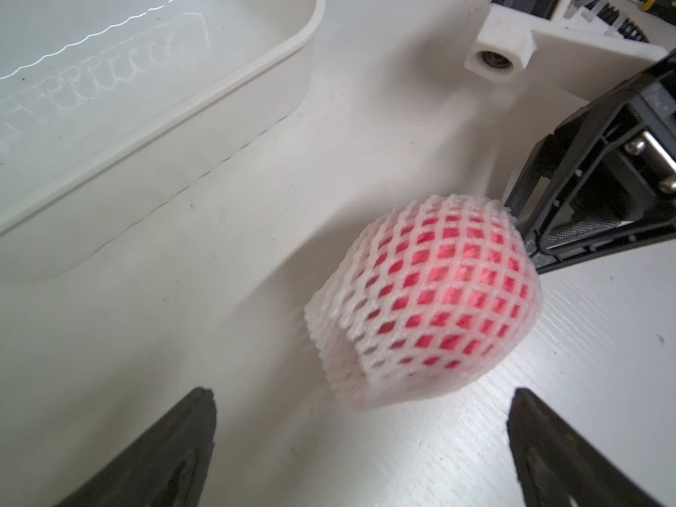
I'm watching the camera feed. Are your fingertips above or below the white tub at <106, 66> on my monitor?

Below.

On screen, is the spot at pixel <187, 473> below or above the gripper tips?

Below.

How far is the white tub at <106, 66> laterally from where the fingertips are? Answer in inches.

7.0 in left.

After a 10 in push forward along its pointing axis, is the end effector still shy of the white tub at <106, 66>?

No.

